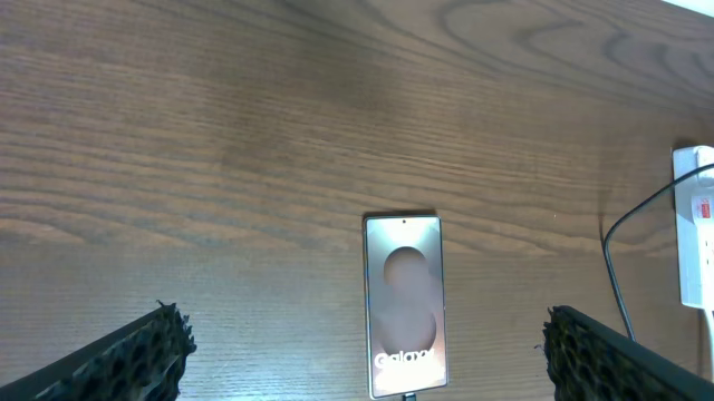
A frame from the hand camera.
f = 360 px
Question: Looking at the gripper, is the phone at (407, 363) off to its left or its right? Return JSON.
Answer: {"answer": "right"}

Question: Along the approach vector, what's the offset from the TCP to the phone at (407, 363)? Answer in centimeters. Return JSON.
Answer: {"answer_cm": 15.9}

